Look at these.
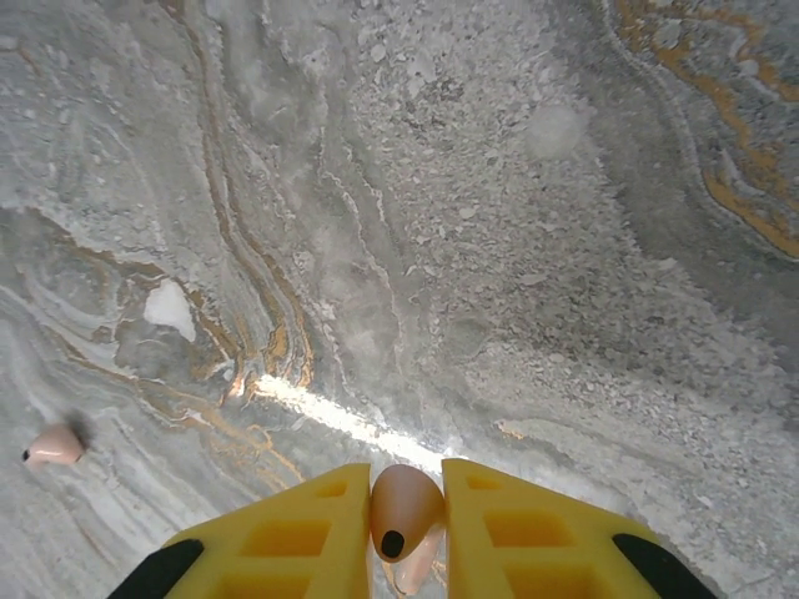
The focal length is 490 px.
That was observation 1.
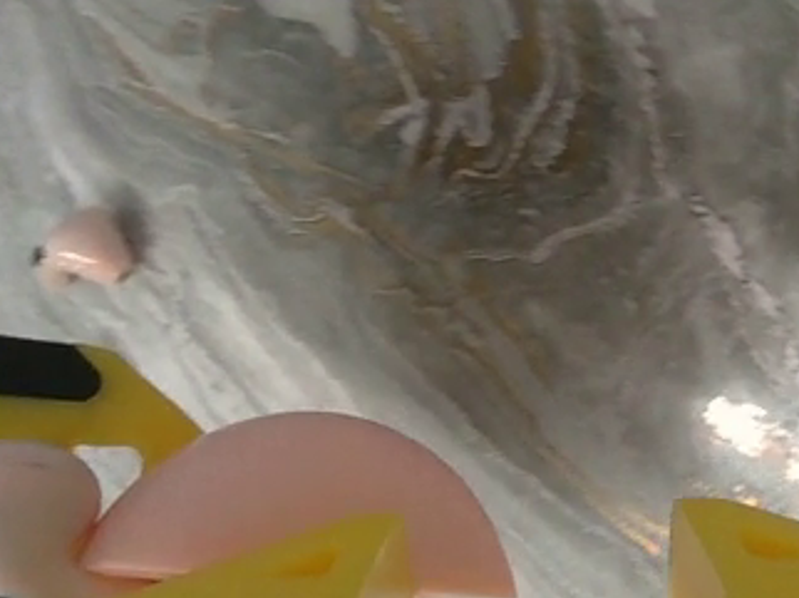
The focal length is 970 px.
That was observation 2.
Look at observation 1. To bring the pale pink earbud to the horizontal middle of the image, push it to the right.
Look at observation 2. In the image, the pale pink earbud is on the left.
